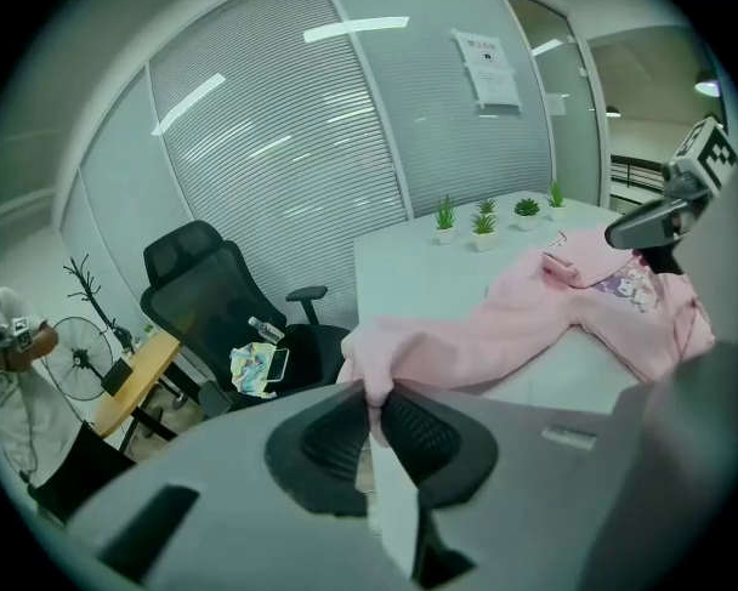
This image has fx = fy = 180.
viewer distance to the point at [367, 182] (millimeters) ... 773
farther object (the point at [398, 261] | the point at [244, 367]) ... point at [244, 367]
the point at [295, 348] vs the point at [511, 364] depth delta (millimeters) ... 618
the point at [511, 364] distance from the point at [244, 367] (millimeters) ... 875
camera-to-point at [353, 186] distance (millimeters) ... 776
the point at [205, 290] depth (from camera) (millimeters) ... 634
